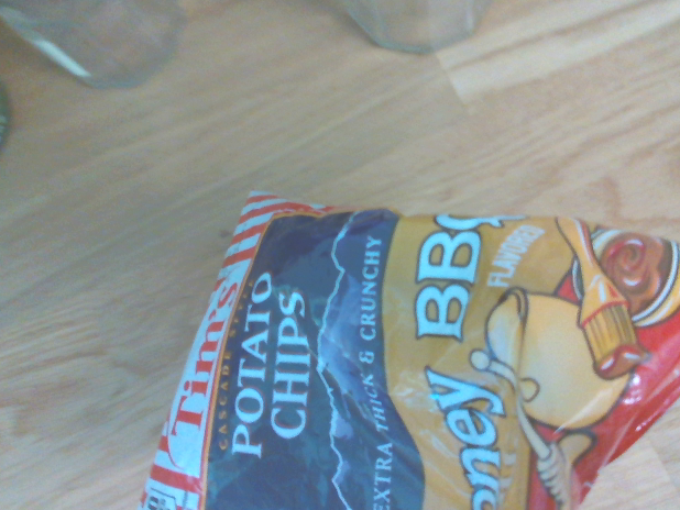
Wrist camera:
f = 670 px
What's the distance from my viewpoint to point (165, 217)? Roughly is fine.

Estimated at 34 centimetres.

distance from point (142, 328) to point (500, 121)? Roughly is fine.

approx 20 centimetres

Measure point (10, 301) to point (83, 250), straight line. Roughly is fine.

Approximately 5 centimetres.

